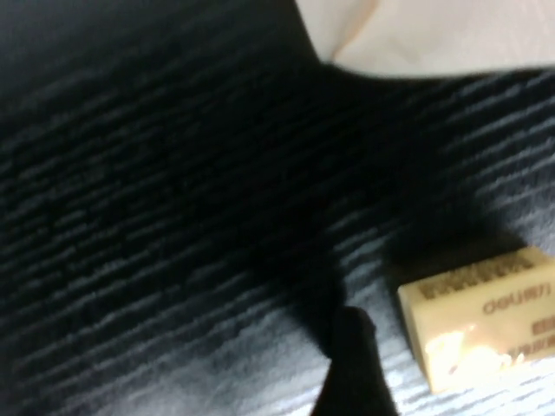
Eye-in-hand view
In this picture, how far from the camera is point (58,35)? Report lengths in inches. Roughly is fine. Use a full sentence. The estimated depth of point (58,35) from the camera is 4 inches.
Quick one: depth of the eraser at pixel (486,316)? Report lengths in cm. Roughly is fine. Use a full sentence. The range from the camera to the eraser at pixel (486,316) is 11 centimetres.
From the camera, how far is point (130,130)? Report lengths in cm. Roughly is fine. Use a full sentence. Relative to the camera, point (130,130) sits at a depth of 11 centimetres.
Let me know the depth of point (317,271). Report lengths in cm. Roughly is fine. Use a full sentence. Point (317,271) lies at roughly 12 centimetres from the camera.
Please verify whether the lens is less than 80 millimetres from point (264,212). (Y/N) N
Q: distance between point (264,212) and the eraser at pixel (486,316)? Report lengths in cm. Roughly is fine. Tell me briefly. Straight-line distance, point (264,212) to the eraser at pixel (486,316): 5 centimetres.
